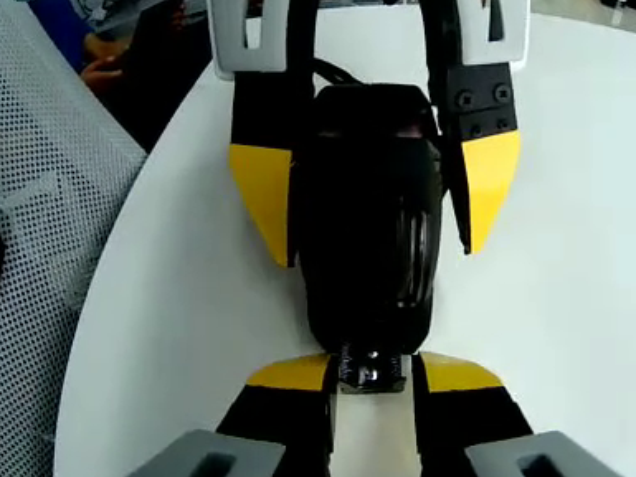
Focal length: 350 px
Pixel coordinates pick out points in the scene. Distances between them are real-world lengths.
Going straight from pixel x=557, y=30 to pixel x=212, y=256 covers four hundred fifty-eight millimetres.
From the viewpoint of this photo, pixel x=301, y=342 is one hundred forty-eight millimetres away.
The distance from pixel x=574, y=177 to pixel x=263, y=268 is one hundred ninety-three millimetres.
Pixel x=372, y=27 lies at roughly three hundred twenty-eight millimetres from the camera.
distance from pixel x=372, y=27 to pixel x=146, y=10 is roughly four hundred seventy-one millimetres
